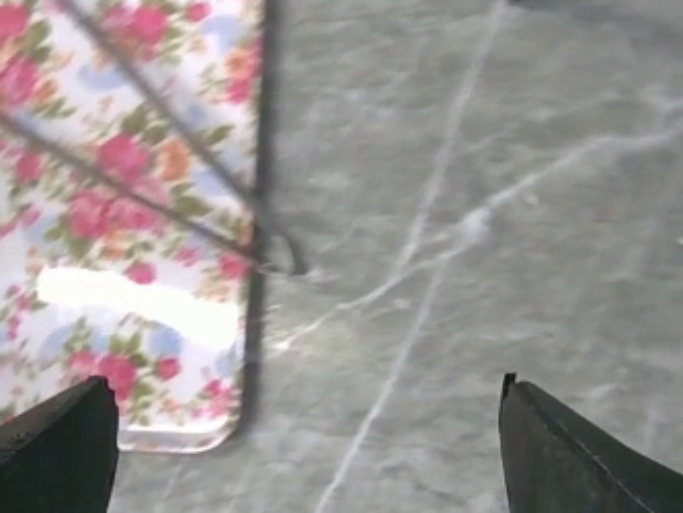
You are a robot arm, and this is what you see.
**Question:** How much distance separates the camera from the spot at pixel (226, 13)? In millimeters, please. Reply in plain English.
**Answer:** Around 465 millimetres.

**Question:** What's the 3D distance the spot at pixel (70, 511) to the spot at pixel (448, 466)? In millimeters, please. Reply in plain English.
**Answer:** roughly 296 millimetres

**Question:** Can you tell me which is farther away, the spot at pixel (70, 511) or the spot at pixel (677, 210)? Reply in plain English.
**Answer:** It's the spot at pixel (677, 210).

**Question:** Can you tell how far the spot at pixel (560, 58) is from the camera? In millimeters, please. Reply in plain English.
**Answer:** It's 425 millimetres away.

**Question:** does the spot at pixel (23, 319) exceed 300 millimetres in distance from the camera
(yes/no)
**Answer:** Yes.

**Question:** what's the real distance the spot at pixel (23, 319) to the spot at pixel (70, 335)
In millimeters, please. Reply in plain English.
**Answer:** roughly 32 millimetres

